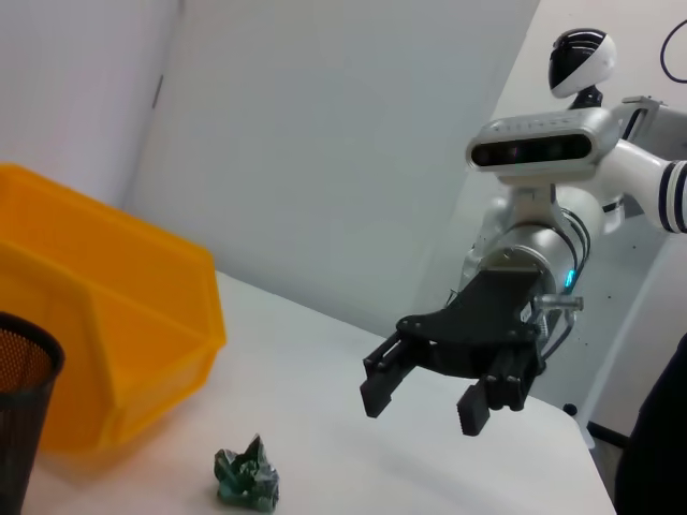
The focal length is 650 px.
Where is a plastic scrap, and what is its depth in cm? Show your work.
Position in the image: (247, 480)
Edge pixels: (217, 492), (275, 469)
Apparent size = √((275 - 217)² + (492 - 469)²) = 62 px
Actual size ≈ 3.8 cm
Depth = focal length × actual size / apparent size = 650 × 3.8 / 62 = 39.8 cm
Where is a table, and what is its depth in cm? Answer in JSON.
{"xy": [321, 407], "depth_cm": 58.0}
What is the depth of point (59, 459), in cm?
39.9
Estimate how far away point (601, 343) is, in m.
2.04
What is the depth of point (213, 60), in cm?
81.6
